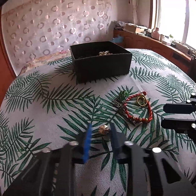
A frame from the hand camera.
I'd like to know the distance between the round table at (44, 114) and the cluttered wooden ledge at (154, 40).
Looks like 159.4 cm.
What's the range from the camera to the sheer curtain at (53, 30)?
That's 133.7 cm.
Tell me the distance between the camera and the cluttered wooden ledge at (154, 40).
About 103.0 cm.
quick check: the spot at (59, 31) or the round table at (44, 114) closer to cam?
The round table at (44, 114).
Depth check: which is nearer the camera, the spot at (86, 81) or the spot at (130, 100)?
It looks like the spot at (130, 100) is nearer.
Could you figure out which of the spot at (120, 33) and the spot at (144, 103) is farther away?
The spot at (120, 33) is the farther one.
